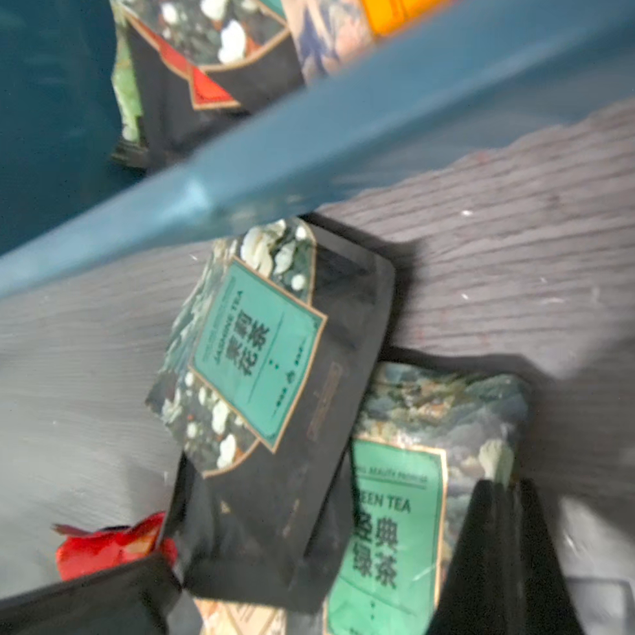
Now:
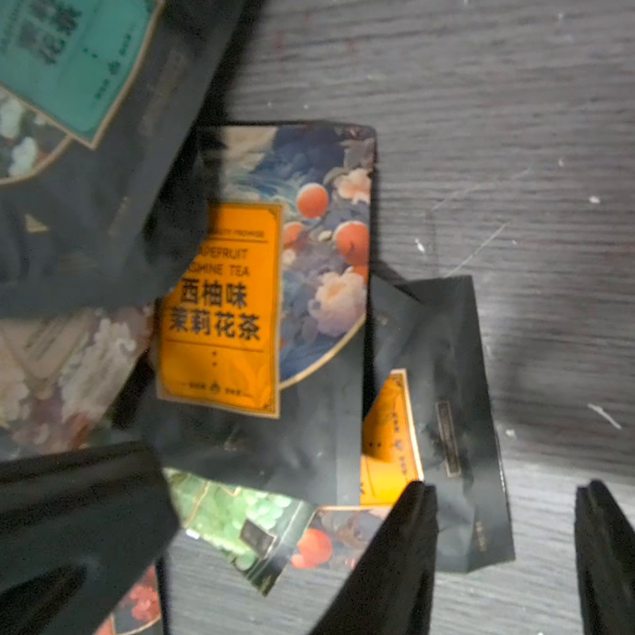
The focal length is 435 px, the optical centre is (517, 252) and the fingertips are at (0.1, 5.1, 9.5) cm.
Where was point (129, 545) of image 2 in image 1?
out of view
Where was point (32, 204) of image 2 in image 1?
[228, 496]
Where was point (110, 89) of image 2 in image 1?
[287, 396]
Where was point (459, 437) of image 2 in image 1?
out of view
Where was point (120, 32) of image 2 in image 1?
[295, 346]
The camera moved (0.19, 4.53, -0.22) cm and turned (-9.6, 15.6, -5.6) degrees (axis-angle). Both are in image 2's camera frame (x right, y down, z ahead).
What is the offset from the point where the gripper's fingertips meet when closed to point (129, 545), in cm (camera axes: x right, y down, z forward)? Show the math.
Same point in image 1: out of view, so can't triangulate
Depth ~ 8.5 cm
Right of the camera ~ -7.6 cm
Down from the camera ~ 5.4 cm
From the fingertips = (right, down, depth) - fingertips = (-7.6, 5.4, 8.5) - (0.1, 5.1, 9.5) = (-7.7, 0.3, -1.0) cm
Would closing now pinch that exact spot? no
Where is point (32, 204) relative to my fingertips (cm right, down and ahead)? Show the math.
Same point in image 1: (228, 496)
Lens distortion: small, but non-square pixels can throw off triangulation
Depth ~ 10.4 cm
Right of the camera = (x - centre x) * depth / focal length = (32 - 517) * 10.4 / 435 = -11.6 cm
Down from the camera = (y - centre y) * depth / focal length = (204 - 252) * 10.4 / 435 = -1.1 cm
From the fingertips = (right, down, depth) - fingertips = (-11.6, -1.1, 10.4) - (0.1, 5.1, 9.5) = (-11.7, -6.2, 0.9) cm
Would closing now pinch that exact spot? no
